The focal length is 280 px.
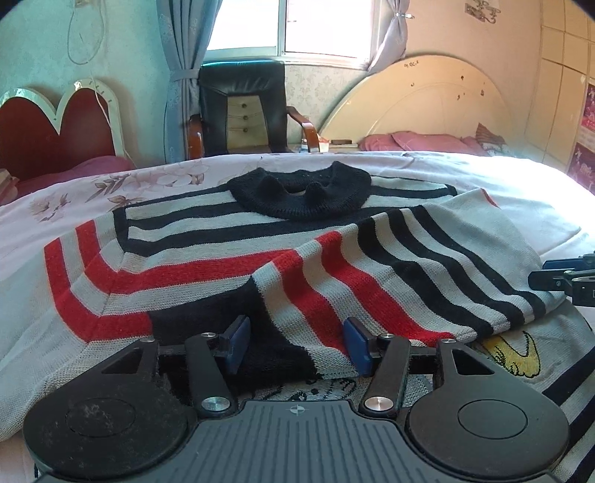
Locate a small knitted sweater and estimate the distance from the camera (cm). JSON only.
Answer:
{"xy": [208, 241], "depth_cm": 22.1}

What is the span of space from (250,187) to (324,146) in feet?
4.249

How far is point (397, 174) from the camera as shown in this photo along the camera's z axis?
0.352 meters

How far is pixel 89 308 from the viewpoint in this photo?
0.155m

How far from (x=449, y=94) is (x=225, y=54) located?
150.5 centimetres

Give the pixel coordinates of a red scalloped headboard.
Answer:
(56,127)

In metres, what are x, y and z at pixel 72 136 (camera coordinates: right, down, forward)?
(-1.251, -0.673, 1.054)

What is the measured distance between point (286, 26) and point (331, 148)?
795mm

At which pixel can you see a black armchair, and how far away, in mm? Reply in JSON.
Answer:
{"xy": [241, 111], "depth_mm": 1255}

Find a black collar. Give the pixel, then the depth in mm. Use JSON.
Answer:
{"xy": [300, 194], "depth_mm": 288}

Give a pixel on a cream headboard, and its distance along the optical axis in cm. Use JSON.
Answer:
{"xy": [428, 104], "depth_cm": 153.2}

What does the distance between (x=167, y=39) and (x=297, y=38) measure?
71.6 cm

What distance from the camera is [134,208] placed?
0.796 feet

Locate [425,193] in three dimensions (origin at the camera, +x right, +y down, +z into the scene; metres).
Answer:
(0.158, -0.079, 0.313)

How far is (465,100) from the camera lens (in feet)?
5.088

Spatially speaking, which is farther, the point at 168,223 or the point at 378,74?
the point at 378,74

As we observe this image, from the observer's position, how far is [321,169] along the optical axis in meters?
0.335

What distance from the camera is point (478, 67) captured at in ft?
4.572

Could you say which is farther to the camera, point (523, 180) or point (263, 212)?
point (523, 180)

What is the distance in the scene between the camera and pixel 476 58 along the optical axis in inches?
52.89

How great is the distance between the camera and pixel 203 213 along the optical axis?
24.7 cm

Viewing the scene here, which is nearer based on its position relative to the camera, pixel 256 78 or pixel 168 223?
pixel 168 223
